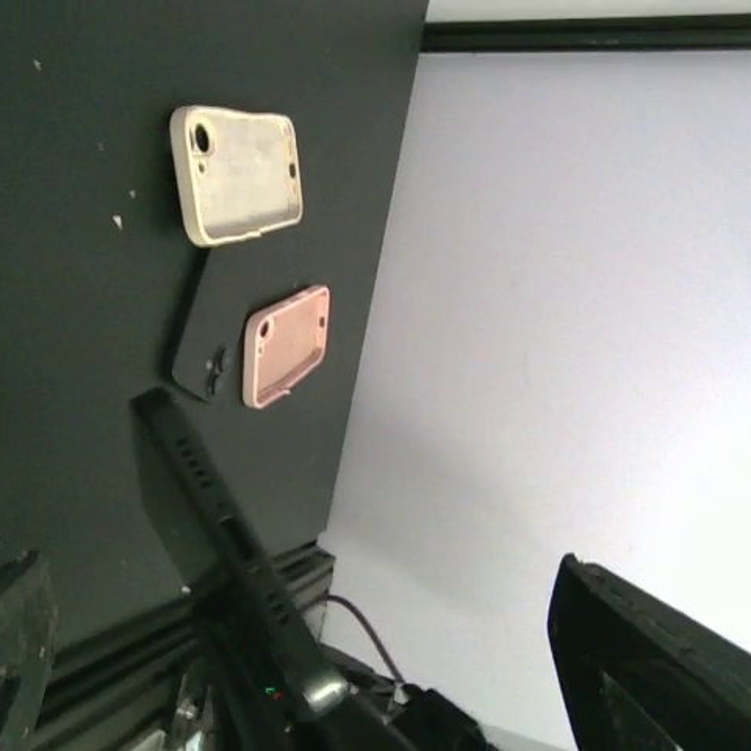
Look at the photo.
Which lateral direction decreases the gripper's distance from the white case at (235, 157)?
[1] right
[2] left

[2]

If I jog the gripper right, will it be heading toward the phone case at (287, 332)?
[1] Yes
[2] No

[2]

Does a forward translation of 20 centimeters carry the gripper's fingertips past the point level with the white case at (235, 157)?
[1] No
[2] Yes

[1]

